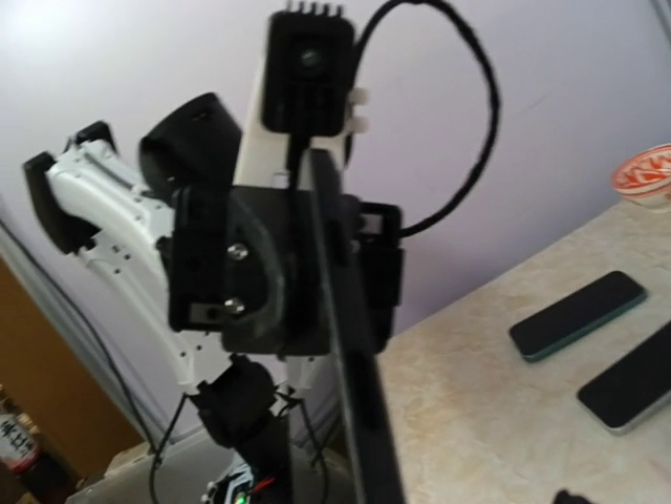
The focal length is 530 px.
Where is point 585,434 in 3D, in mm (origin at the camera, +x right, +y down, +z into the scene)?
(210, 149, 402)

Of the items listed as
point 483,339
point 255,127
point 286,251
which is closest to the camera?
point 286,251

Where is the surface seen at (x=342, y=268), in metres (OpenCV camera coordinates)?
(0.003, 0.003, 0.113)

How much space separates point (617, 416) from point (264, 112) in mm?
365

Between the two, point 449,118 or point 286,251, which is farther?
point 449,118

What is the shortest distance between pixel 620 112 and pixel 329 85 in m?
0.685

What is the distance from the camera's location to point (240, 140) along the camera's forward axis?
0.973ft

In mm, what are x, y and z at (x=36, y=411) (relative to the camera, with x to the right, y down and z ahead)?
(-892, 481, 1465)

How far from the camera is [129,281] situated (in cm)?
51.4

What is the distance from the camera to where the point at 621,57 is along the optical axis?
69.6 centimetres

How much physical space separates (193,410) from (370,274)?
26.99 inches

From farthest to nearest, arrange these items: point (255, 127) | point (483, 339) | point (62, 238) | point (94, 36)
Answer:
1. point (94, 36)
2. point (483, 339)
3. point (62, 238)
4. point (255, 127)

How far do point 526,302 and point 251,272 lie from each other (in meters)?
0.515

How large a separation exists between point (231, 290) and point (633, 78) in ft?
2.460

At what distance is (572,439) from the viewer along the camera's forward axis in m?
0.406

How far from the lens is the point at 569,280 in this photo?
0.616 meters

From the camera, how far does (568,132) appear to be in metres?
0.728

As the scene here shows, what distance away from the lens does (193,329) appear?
22.8 cm

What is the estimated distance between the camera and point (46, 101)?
26.91 inches

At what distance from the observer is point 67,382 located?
1.448 m

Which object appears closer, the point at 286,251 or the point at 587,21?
the point at 286,251

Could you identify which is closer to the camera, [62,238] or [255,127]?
[255,127]

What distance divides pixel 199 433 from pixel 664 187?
0.747m
